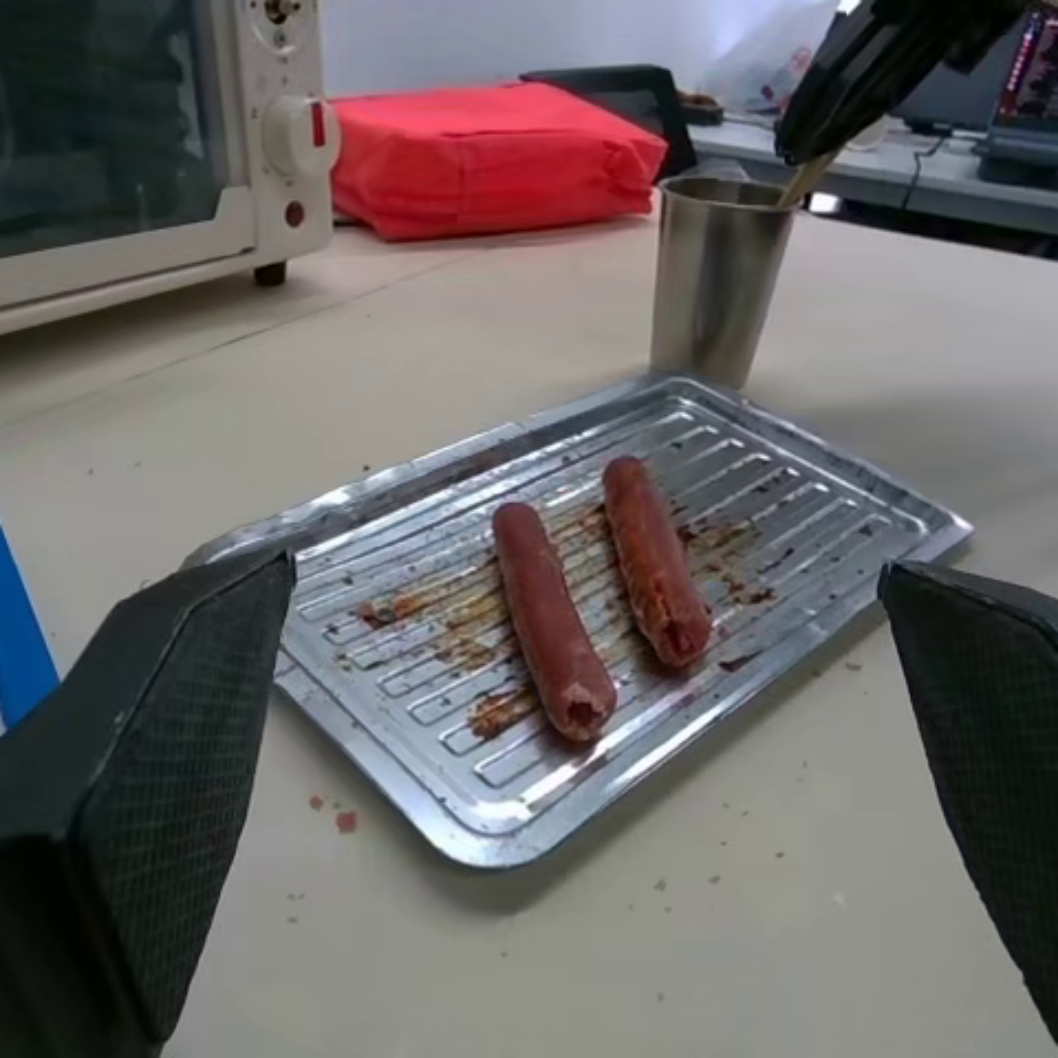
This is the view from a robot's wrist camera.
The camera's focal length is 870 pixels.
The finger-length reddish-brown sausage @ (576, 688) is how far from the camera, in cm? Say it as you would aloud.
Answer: Twenty-one centimetres.
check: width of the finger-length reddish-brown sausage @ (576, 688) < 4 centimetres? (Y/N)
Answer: Y.
